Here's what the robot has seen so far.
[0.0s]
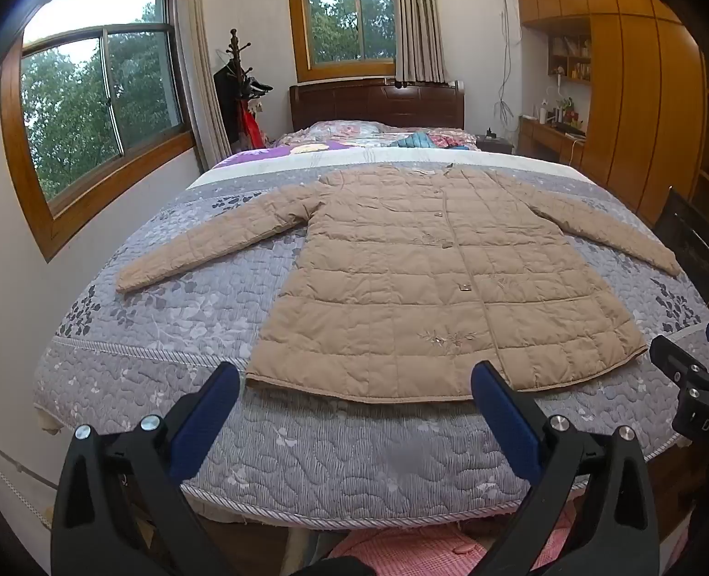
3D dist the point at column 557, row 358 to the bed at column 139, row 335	54.8cm
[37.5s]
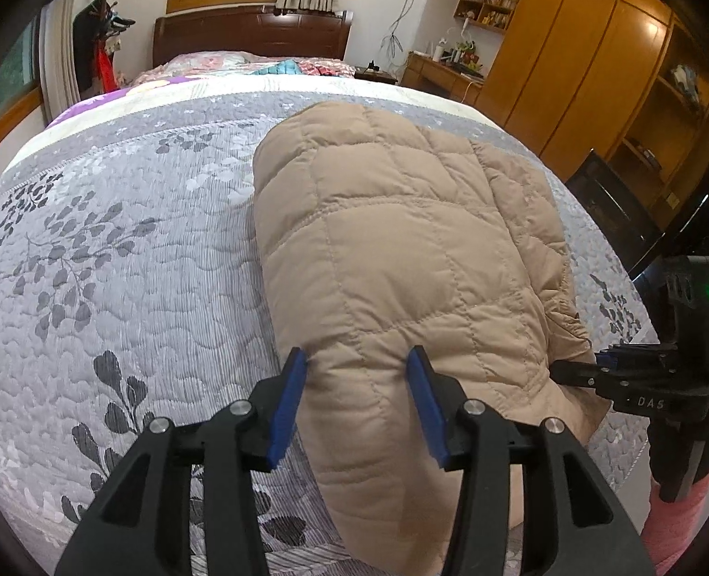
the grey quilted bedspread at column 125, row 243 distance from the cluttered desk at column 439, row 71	272.3cm
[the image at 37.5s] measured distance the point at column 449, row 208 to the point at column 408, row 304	7.6cm
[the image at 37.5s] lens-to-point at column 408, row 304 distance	12.6cm
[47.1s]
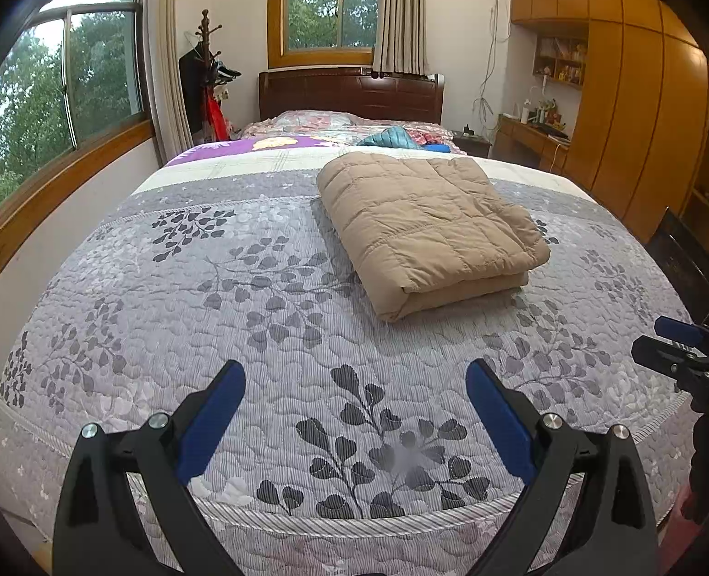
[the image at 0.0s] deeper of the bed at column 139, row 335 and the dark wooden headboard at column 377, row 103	the dark wooden headboard
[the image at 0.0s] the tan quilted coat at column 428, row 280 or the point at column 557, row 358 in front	the point at column 557, row 358
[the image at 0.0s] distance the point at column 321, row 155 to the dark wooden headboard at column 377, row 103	217.8cm
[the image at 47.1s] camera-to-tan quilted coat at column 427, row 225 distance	29.3cm
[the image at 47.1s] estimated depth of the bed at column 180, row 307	28.0cm
